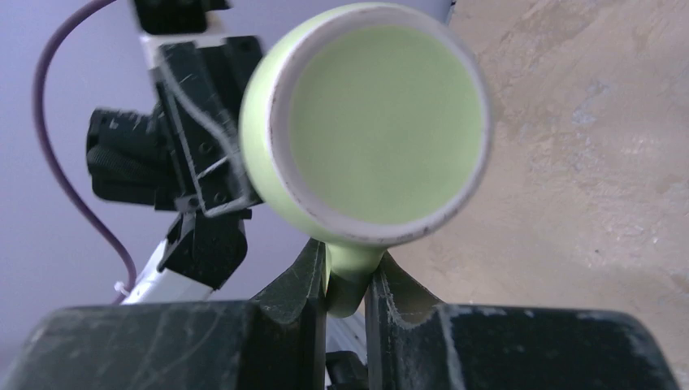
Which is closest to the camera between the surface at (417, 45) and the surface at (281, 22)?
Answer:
The surface at (417, 45).
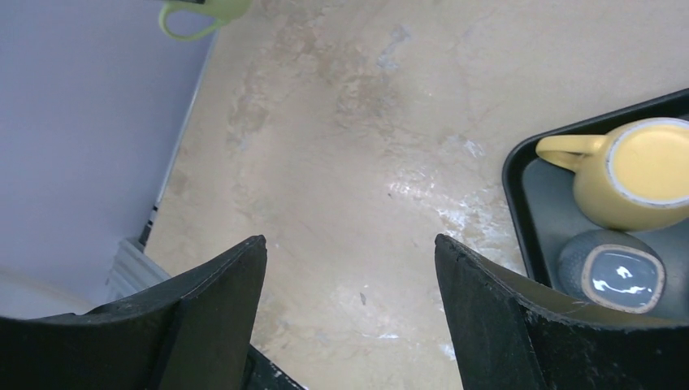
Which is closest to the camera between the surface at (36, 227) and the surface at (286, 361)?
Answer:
The surface at (286, 361).
